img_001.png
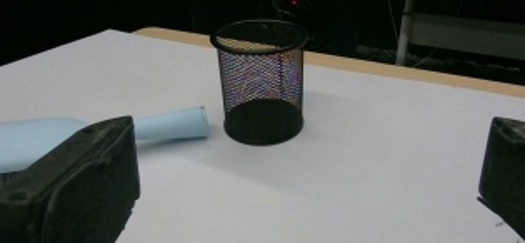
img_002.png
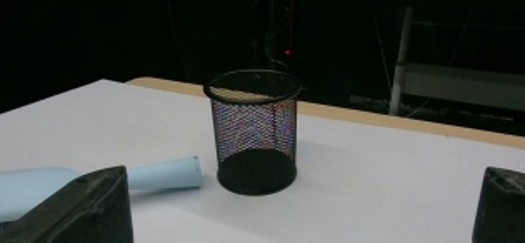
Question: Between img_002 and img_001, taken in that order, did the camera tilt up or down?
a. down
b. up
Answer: a. down

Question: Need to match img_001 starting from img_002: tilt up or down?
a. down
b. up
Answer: a. down

